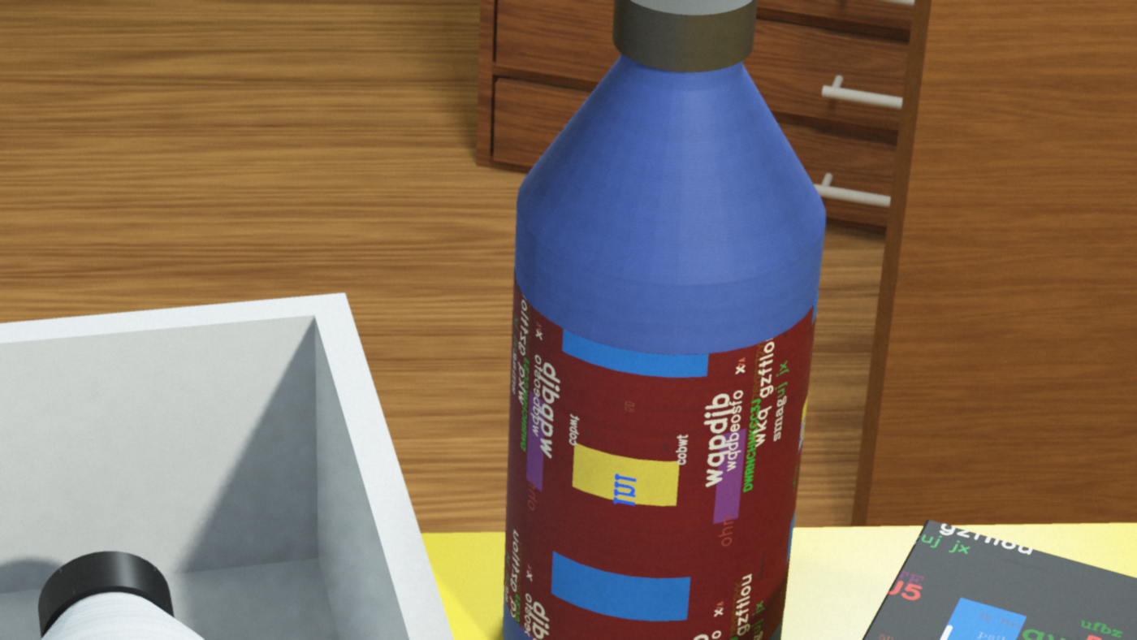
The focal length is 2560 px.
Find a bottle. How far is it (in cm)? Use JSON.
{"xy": [661, 347], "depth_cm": 54.3}
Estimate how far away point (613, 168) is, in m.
0.538
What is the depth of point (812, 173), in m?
2.501
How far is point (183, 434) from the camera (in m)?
0.615
